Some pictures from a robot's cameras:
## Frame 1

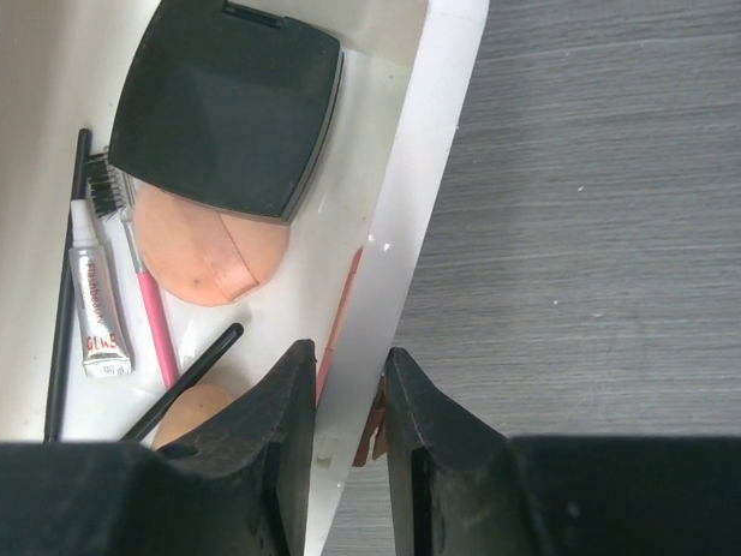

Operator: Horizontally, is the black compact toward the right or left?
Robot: left
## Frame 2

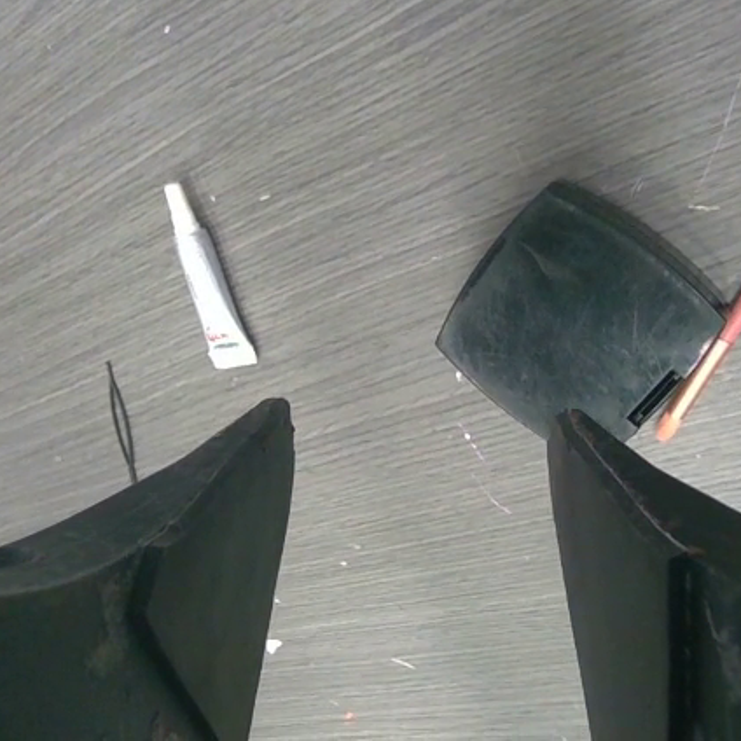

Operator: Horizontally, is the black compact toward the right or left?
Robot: right
